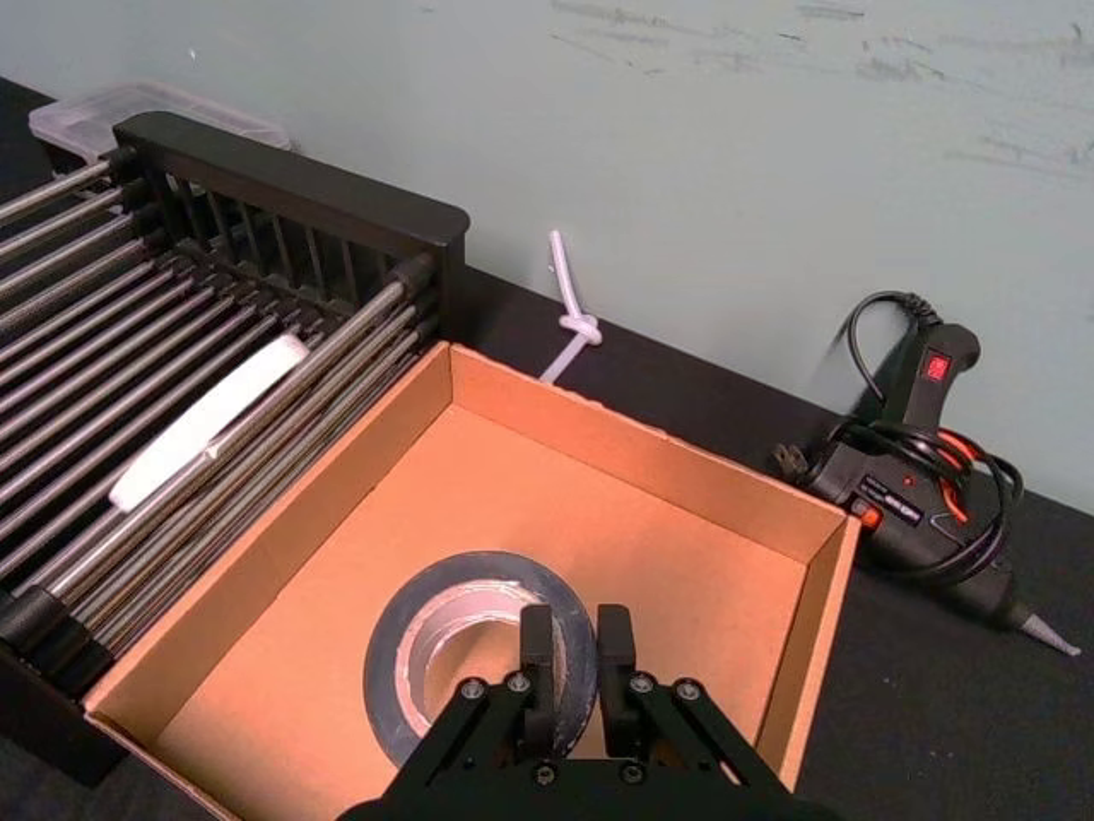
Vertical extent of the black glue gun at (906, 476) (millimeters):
67
